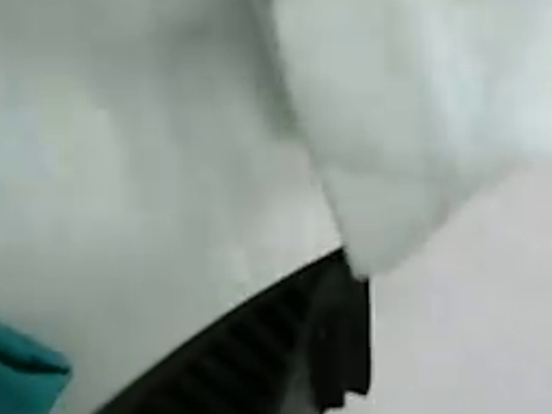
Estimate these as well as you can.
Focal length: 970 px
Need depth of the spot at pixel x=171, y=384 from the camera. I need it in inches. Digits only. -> 4.2
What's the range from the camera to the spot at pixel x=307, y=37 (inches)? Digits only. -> 5.6
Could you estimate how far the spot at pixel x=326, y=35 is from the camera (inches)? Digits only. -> 5.5
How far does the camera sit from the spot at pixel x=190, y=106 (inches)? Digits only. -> 6.3
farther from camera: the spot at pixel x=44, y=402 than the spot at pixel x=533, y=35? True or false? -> true
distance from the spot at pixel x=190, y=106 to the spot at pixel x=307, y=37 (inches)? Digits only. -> 1.1
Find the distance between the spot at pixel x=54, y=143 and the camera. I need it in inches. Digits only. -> 6.5
